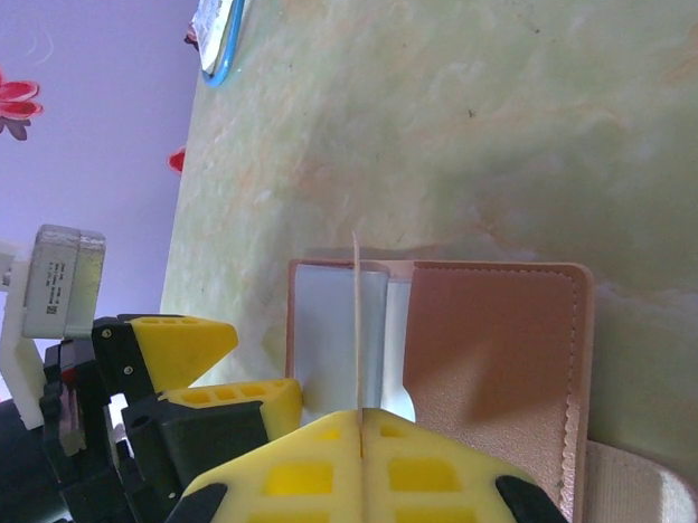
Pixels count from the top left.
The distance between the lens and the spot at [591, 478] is 10 centimeters.
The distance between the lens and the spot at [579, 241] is 11 centimeters.
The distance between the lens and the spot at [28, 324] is 16 centimeters.
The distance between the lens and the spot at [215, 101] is 45 centimeters.
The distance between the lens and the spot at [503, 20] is 14 centimeters.
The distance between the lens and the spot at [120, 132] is 58 centimeters.
